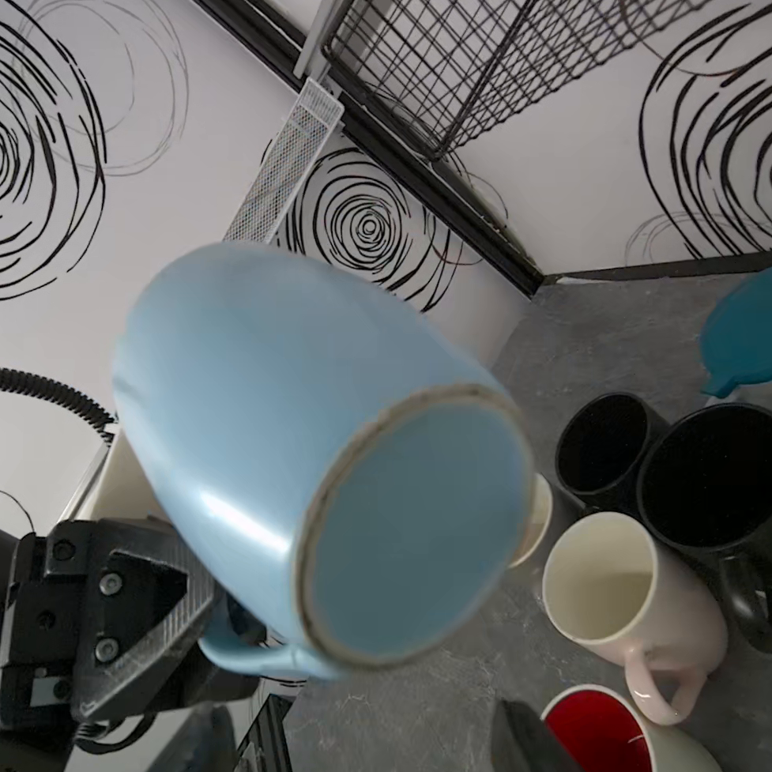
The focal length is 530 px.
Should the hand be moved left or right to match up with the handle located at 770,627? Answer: right
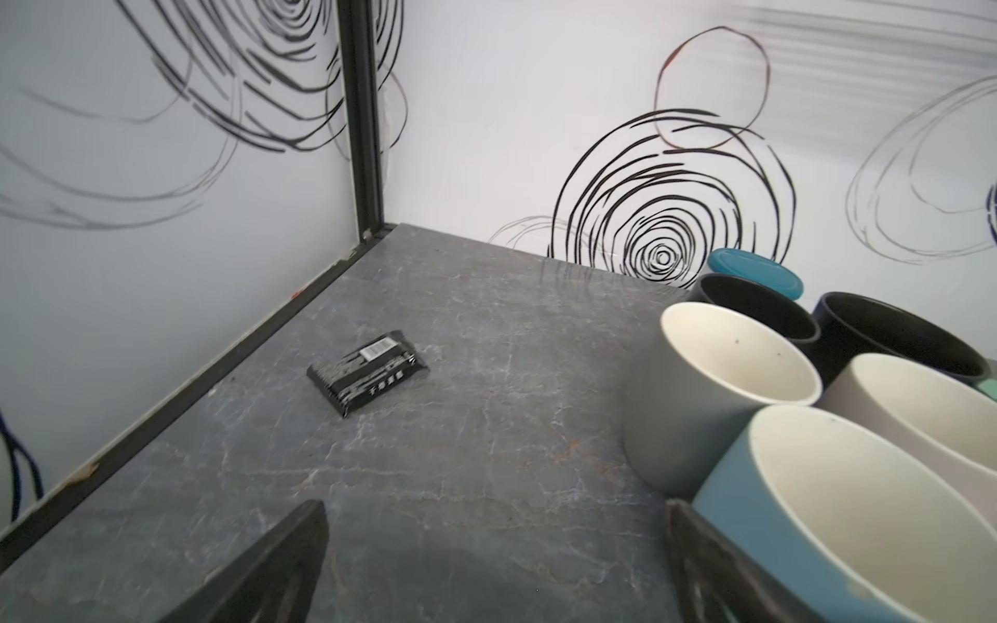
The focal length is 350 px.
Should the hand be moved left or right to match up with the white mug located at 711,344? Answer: right
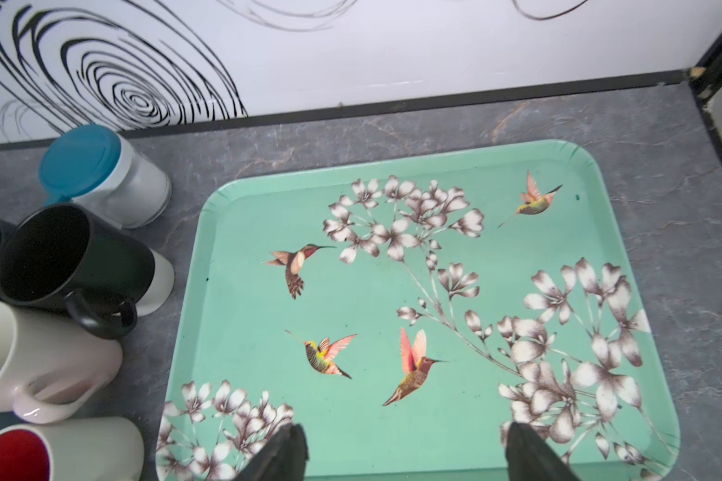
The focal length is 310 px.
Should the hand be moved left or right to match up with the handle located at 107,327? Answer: left
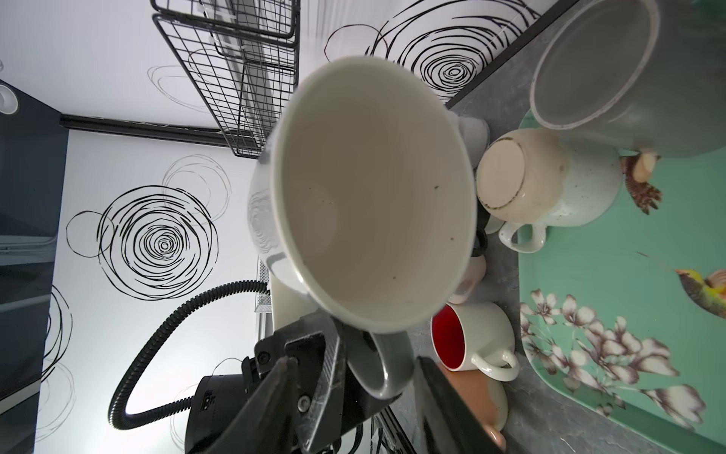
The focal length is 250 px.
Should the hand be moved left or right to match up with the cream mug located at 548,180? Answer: right
